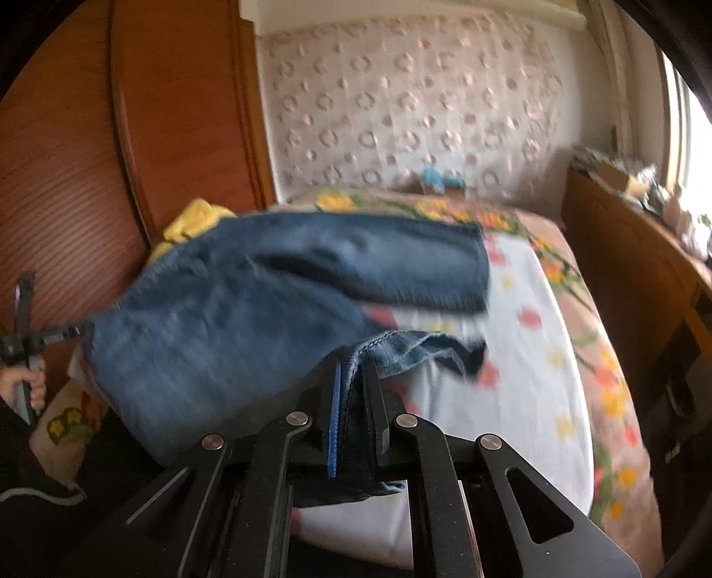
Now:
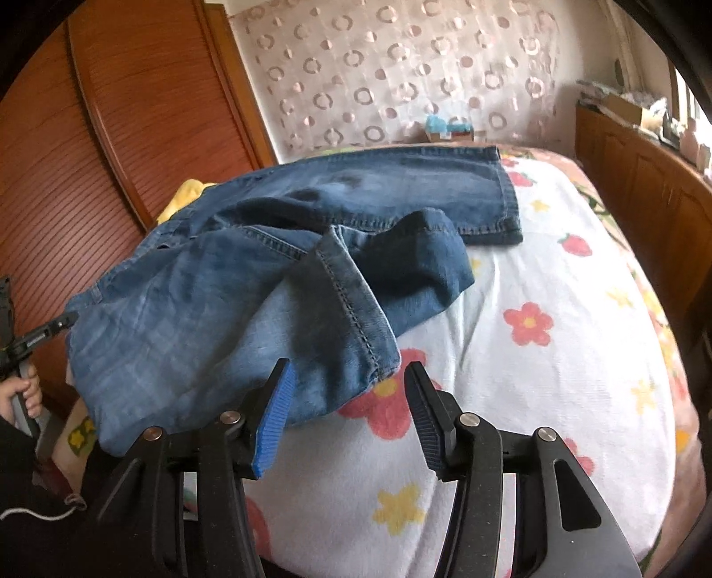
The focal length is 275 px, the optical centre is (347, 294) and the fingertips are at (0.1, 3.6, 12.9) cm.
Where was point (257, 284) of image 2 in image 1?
[287, 324]
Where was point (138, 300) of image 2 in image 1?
[170, 317]
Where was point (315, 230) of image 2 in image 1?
[328, 282]
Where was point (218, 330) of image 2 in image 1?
[254, 356]
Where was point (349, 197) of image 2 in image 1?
[358, 260]
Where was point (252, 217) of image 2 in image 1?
[277, 263]
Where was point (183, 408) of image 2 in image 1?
[225, 416]
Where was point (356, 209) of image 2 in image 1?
[364, 273]
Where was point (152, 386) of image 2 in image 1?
[190, 395]
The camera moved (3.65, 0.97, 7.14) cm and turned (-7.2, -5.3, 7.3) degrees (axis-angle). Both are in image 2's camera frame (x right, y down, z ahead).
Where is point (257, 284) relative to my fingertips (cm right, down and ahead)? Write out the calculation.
In image 1: (287, 324)
Lens distortion: small
Corrected for the turn = (287, 324) rotated by (7.2, 5.3, -7.3) degrees = (315, 295)
Shift in x = 315 - 257 = 58 px
Pixels from centre = 315 - 347 = -32 px
Depth = (focal length * move right - pixels from centre * move ahead) / shift = (275 * 3.65 - (-32) * 7.14) / 58 = (1003.75 - (-228.48)) / 58 = 1232.23 / 58 = 21.2 cm
Right of the camera: about -7.2 cm
Down from the camera: about -0.8 cm
Offset = (right, down, depth) - fingertips = (-7.2, -0.8, 21.2) - (0.1, 3.6, 12.9) = (-7.3, -4.4, 8.3) cm
Would the fingertips close on that exact spot? no
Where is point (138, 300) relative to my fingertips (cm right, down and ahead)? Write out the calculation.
In image 1: (170, 317)
Lens distortion: too large to triangulate
Depth by eye: about 22.7 cm
Right of the camera: about -21.9 cm
Down from the camera: about 0.7 cm
Offset = (right, down, depth) - fingertips = (-21.9, 0.7, 22.7) - (0.1, 3.6, 12.9) = (-22.0, -2.9, 9.8) cm
Would the fingertips close on that exact spot? no
